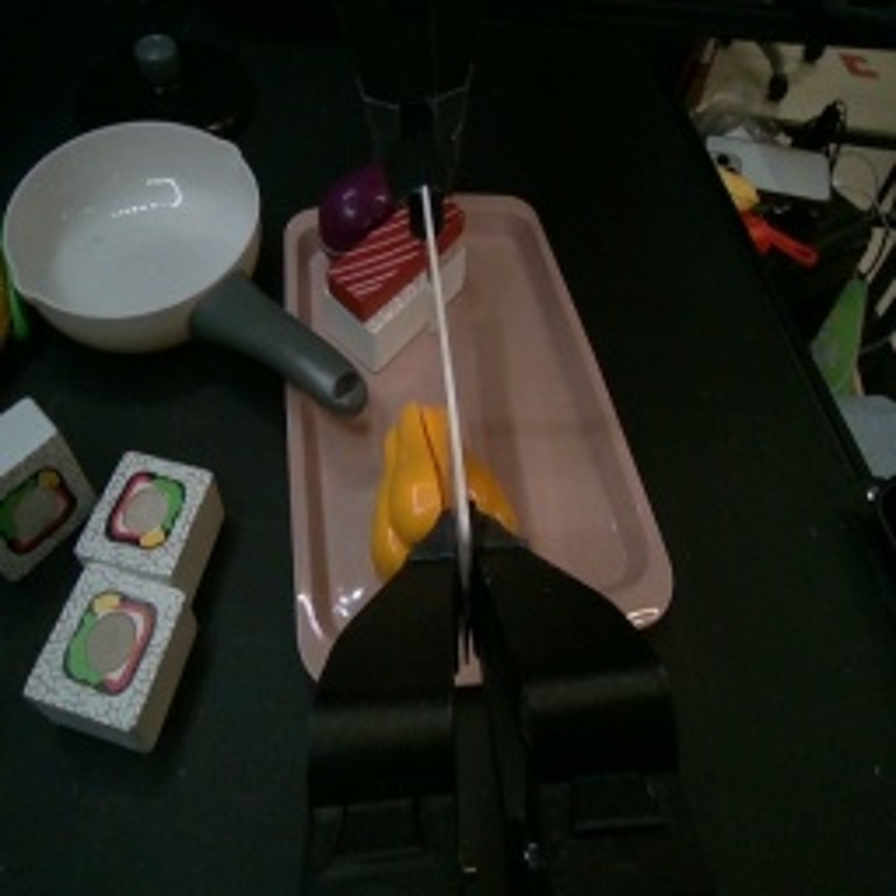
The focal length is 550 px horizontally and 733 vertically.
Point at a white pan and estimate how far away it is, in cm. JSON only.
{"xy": [141, 236], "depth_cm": 30.9}
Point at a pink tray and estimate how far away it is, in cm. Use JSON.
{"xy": [533, 400], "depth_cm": 28.2}
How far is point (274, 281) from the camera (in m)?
0.31
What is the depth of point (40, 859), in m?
0.18
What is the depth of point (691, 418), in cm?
28.6
